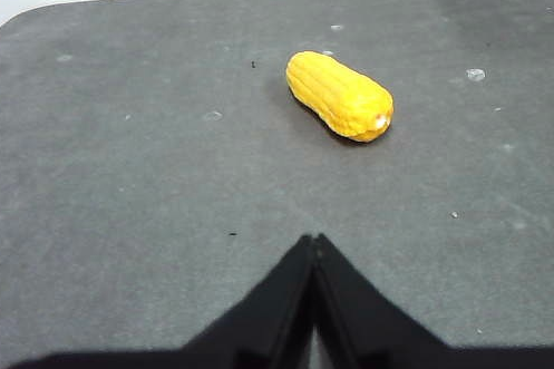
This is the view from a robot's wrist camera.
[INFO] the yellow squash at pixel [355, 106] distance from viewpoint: 35.0 centimetres
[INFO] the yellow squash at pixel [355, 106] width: 4.6 centimetres
